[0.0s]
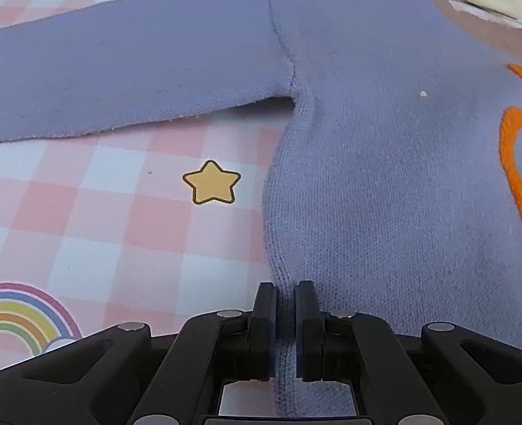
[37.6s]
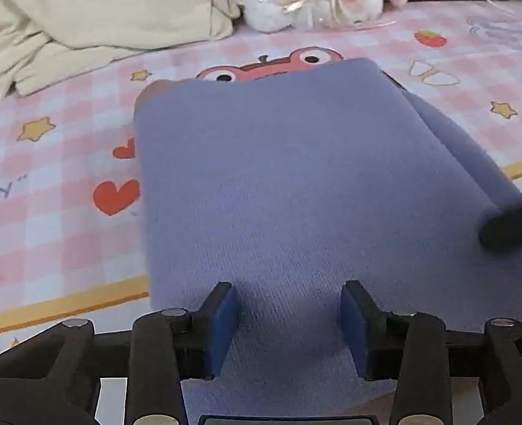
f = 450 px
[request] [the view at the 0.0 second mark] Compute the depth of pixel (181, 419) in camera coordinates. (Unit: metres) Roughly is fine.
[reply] 0.06m
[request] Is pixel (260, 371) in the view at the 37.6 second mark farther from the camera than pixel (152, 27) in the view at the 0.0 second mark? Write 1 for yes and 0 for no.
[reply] 0
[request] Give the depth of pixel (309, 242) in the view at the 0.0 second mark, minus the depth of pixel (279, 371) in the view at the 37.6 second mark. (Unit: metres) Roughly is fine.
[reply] 0.03m
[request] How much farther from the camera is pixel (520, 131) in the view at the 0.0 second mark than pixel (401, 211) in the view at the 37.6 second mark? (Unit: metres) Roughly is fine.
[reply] 0.05m
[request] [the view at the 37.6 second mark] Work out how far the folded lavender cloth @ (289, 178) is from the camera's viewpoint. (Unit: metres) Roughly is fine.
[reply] 0.20m
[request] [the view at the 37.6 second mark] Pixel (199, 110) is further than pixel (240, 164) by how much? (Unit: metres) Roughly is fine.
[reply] 0.03m
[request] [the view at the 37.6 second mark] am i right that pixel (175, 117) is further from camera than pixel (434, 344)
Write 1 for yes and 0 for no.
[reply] 1
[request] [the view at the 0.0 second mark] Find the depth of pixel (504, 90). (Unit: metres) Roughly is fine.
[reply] 0.26m
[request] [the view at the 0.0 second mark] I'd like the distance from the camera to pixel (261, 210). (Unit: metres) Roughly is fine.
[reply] 0.20m
